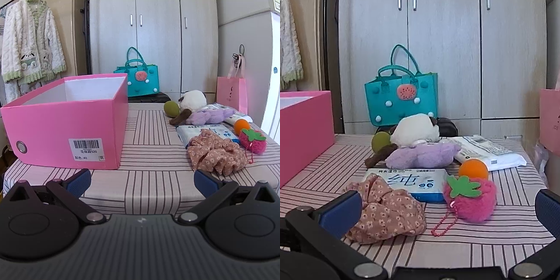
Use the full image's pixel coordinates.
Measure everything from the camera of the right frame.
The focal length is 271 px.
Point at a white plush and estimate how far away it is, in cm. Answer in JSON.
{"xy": [415, 129], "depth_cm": 43.6}
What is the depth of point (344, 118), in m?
1.320
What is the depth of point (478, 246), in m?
0.242
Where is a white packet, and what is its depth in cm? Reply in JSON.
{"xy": [489, 152], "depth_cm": 43.4}
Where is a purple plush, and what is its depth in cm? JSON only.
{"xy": [422, 154], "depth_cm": 38.4}
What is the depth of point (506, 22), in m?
1.241
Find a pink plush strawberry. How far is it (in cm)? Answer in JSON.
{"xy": [473, 199], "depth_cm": 27.3}
